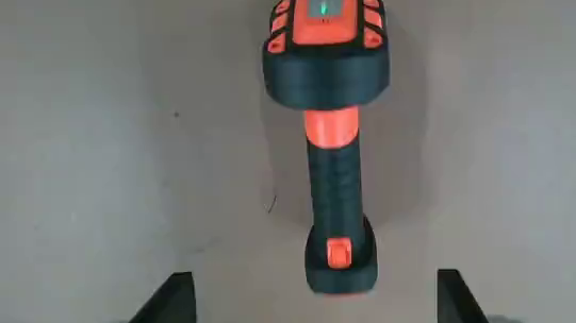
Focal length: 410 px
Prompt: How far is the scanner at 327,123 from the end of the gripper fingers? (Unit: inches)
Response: 3.5 inches

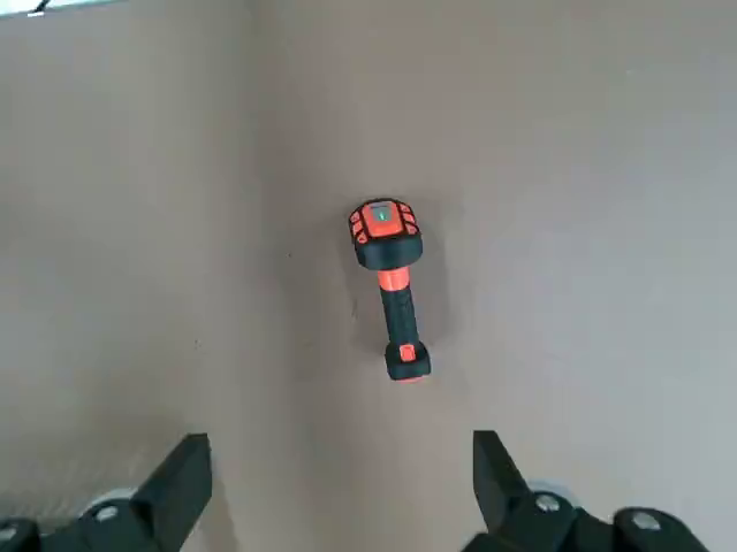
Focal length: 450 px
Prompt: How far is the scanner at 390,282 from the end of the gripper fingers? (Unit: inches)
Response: 12.0 inches

